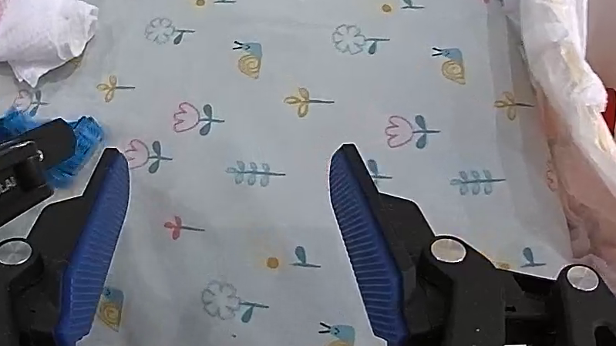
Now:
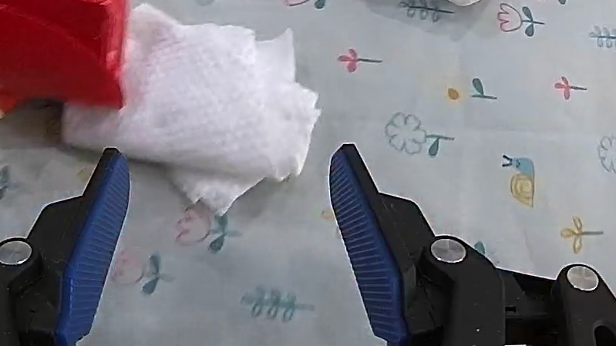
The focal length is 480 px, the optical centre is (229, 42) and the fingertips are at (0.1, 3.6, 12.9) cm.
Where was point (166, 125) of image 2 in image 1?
[7, 35]
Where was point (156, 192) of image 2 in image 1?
[5, 81]
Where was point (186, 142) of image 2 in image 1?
[14, 43]
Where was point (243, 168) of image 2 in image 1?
[41, 53]
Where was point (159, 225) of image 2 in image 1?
[4, 101]
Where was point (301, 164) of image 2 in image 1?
[77, 50]
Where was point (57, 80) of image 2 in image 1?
out of view
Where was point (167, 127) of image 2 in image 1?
[7, 37]
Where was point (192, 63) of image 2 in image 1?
out of view
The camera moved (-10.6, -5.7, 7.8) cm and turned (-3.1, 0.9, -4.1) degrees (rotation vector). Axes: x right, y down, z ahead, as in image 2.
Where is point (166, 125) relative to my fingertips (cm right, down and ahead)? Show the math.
Match in image 1: (7, 35)
Lens distortion: too large to triangulate
Depth by eye: about 17.2 cm
Right of the camera = (x - centre x) * depth / focal length = (166 - 229) * 17.2 / 480 = -2.3 cm
Down from the camera = (y - centre y) * depth / focal length = (125 - 42) * 17.2 / 480 = 3.0 cm
From the fingertips = (right, down, depth) - fingertips = (-2.3, 3.0, 17.2) - (0.1, 3.6, 12.9) = (-2.4, -0.6, 4.3) cm
Between the fingers? no
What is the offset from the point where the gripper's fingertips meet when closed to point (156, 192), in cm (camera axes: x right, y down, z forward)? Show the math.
Match in image 1: (5, 81)
Lens distortion: too large to triangulate
Depth by eye: about 17.6 cm
Right of the camera: about -2.8 cm
Down from the camera: about 5.7 cm
From the fingertips = (right, down, depth) - fingertips = (-2.8, 5.7, 17.6) - (0.1, 3.6, 12.9) = (-2.9, 2.1, 4.7) cm
Between the fingers? no
